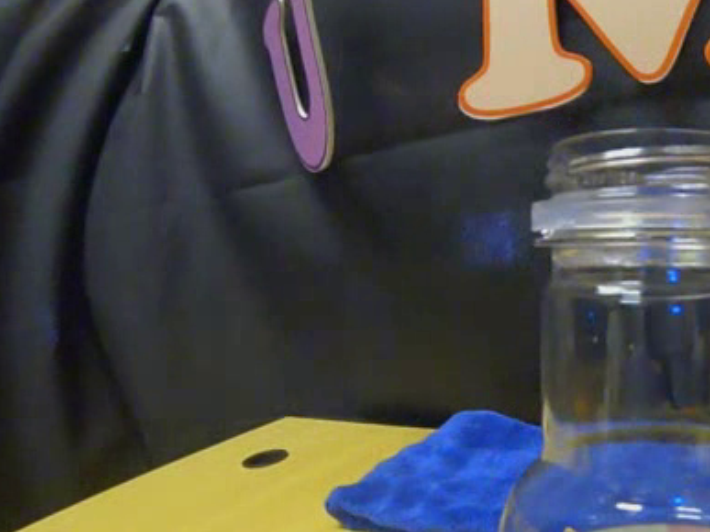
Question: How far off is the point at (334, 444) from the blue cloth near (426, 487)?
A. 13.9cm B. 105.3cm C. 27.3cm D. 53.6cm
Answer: C. 27.3cm

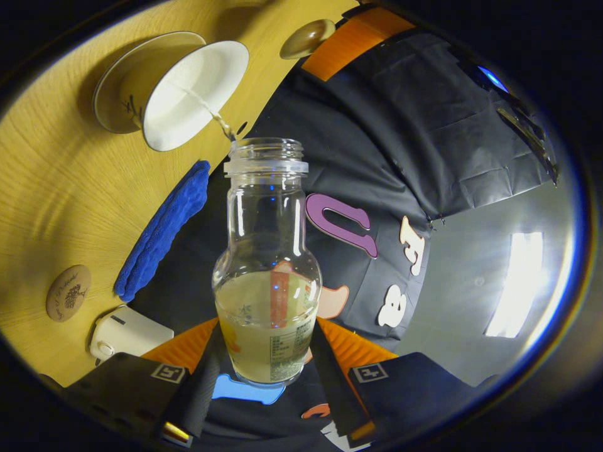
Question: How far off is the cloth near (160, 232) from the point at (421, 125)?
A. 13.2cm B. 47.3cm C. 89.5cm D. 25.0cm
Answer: C. 89.5cm

